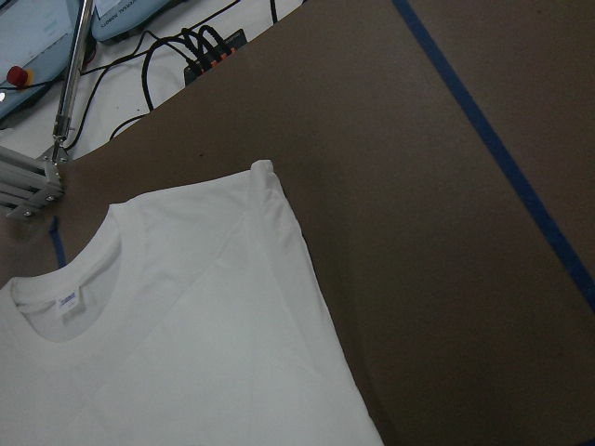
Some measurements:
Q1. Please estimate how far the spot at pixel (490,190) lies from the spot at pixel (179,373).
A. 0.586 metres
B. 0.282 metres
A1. B

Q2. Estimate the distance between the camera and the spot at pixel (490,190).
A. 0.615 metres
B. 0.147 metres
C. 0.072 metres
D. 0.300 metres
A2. D

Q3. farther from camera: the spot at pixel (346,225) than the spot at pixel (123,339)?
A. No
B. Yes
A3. A

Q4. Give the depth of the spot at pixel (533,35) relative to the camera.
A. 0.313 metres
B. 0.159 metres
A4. A

